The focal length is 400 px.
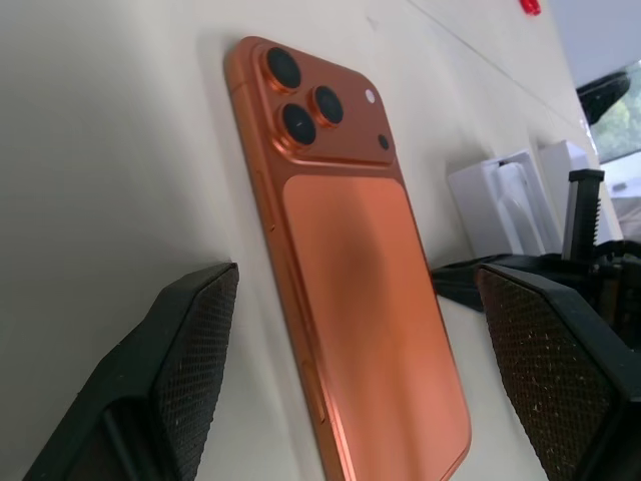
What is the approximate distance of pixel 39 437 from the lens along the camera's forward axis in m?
0.069

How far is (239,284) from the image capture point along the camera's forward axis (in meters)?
0.107

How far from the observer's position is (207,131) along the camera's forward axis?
11.2 centimetres

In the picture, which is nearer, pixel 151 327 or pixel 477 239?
pixel 151 327

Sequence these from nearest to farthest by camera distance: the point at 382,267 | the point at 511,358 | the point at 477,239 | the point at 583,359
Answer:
the point at 583,359 → the point at 511,358 → the point at 382,267 → the point at 477,239

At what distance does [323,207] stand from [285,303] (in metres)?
0.031

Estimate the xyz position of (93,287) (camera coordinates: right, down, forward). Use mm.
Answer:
(-47, 9, 80)

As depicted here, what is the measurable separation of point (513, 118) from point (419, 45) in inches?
6.45

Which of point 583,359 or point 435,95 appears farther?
point 435,95

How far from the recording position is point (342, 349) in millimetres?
113

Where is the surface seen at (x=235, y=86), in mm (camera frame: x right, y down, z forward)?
(-26, -47, 117)

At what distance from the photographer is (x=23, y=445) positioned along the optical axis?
0.223 ft

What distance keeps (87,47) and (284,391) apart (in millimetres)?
100

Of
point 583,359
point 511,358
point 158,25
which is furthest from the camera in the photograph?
point 158,25

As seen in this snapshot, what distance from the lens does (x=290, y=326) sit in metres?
0.113

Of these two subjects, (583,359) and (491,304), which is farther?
(491,304)

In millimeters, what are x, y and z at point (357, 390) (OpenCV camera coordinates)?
(10, 42, 114)

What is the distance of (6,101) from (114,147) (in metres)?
0.021

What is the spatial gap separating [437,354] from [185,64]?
0.131m

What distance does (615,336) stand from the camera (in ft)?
0.210

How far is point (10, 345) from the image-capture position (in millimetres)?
69

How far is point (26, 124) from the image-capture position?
0.261 ft
